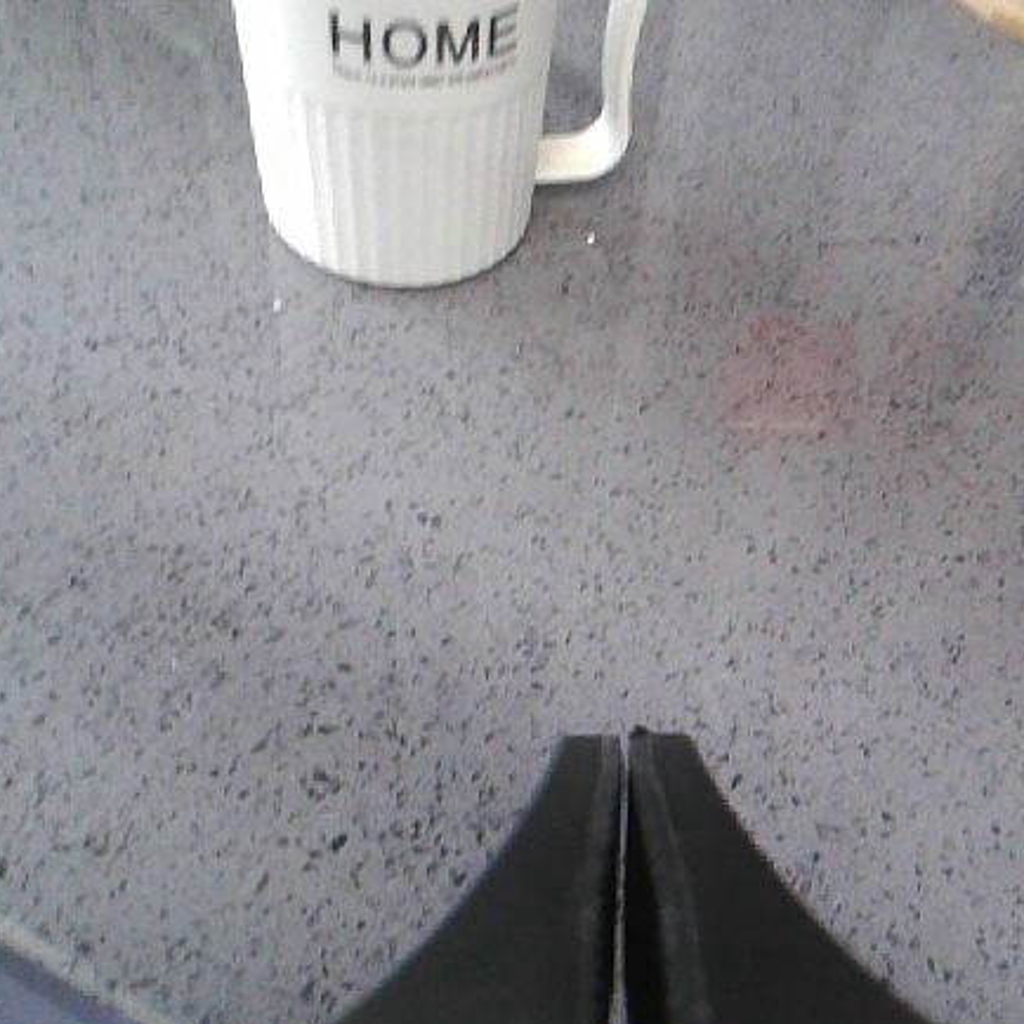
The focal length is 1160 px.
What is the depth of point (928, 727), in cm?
26.0
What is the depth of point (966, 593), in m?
0.287
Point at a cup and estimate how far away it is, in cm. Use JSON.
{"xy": [404, 152], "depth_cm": 28.9}
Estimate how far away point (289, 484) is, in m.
0.277
